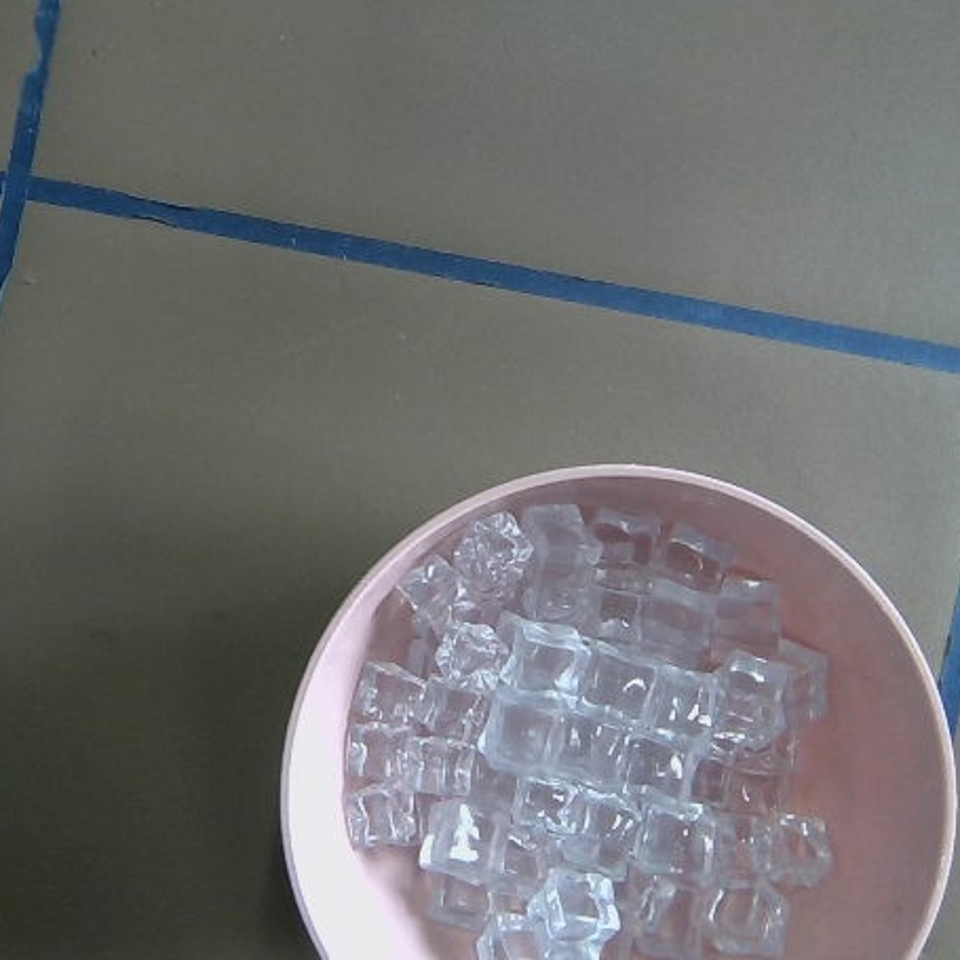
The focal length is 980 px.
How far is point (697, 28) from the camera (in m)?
0.383
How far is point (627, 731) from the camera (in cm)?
33.6
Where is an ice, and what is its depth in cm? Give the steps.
Pixel: (745, 916)
Opposite edges: (706, 913), (785, 921)
Size in the image = √((785 - 706)² + (921 - 913)²) = 79 px
Actual size ≈ 2.7 cm
Depth = focal length × actual size / size in the image = 980 × 2.7 / 79 = 33.5 cm
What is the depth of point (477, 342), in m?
0.388
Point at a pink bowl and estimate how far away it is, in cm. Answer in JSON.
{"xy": [876, 764], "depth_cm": 32.0}
